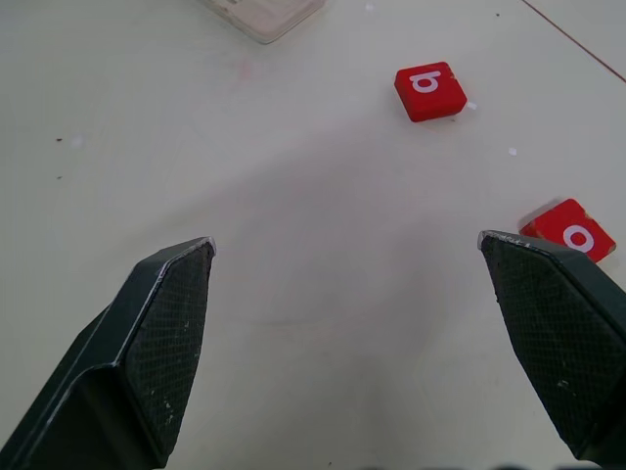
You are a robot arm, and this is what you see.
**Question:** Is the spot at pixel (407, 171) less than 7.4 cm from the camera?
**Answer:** no

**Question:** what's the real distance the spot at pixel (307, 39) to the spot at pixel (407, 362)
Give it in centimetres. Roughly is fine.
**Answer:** 18 cm

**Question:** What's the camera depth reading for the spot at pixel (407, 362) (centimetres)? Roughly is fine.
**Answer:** 13 cm

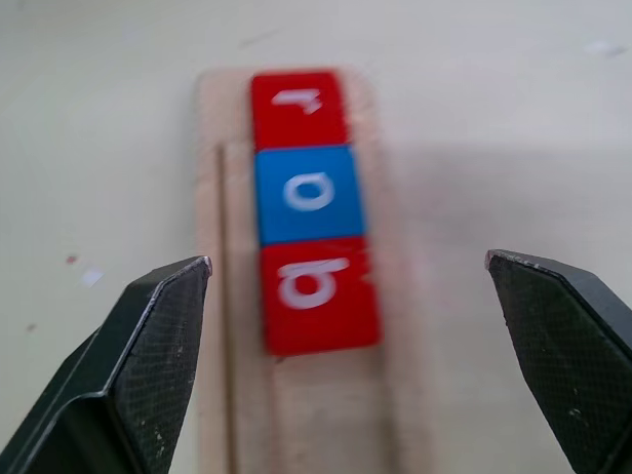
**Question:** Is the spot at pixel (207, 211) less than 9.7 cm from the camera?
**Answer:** no

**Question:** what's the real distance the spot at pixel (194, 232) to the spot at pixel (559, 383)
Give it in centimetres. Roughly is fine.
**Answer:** 10 cm

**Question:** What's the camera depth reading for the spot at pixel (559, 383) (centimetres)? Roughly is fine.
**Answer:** 7 cm

